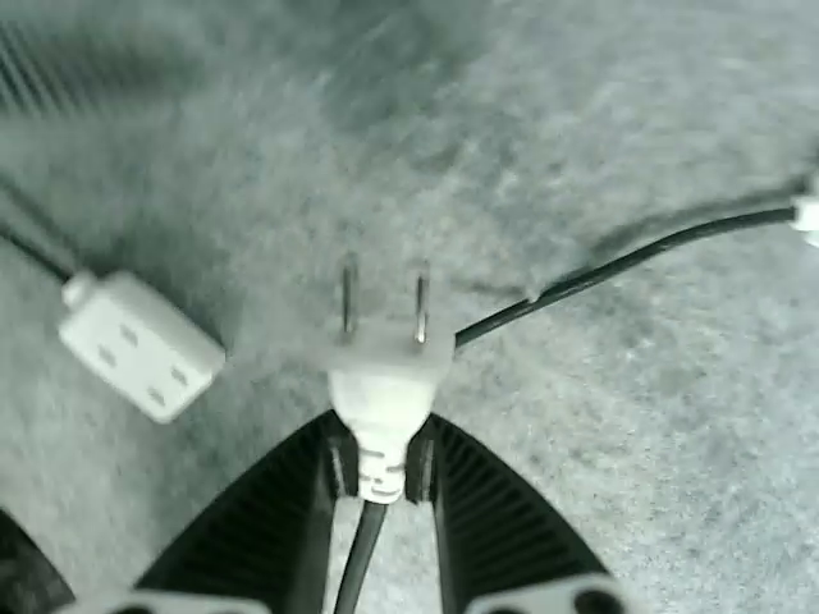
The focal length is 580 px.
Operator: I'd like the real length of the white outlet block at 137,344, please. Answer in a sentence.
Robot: A ruler laid along the white outlet block at 137,344 would read about 6.0 centimeters.
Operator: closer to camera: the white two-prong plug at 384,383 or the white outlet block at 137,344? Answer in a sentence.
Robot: Between the white two-prong plug at 384,383 and the white outlet block at 137,344, the one more in the foreground is the white two-prong plug.
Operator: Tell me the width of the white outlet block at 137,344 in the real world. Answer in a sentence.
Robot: From the image, the width of the white outlet block at 137,344 is estimated at 3.5 centimeters.
